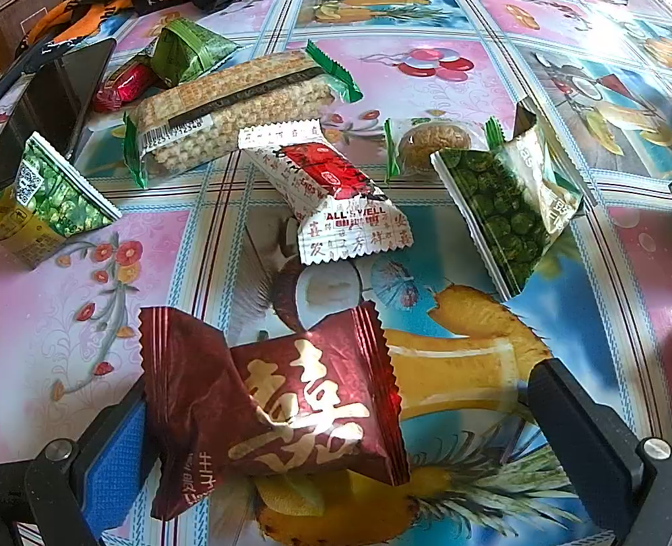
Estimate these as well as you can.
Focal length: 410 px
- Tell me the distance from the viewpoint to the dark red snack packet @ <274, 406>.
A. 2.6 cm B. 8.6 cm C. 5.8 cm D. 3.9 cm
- B.
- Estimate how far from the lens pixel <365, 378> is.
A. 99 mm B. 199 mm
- A.
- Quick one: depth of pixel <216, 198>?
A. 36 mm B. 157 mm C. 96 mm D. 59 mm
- B.
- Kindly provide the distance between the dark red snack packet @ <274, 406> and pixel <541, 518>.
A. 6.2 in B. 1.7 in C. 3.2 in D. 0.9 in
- C.
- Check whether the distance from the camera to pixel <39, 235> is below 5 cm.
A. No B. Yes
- A.
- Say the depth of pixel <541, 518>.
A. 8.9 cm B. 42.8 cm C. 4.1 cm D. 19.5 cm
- A.
